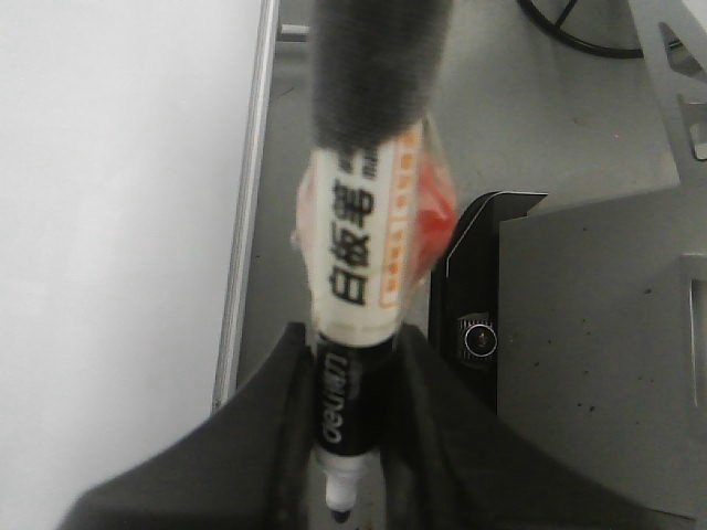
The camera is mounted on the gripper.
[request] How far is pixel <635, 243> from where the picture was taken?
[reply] About 54.6 cm from the camera.
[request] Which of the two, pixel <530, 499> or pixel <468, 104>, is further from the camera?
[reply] Pixel <468, 104> is deeper.
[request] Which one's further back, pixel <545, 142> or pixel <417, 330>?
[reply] The more distant is pixel <545, 142>.
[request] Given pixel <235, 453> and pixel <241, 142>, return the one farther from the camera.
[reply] Farther: pixel <241, 142>
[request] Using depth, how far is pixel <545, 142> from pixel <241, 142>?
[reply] Just about 90.3 cm.
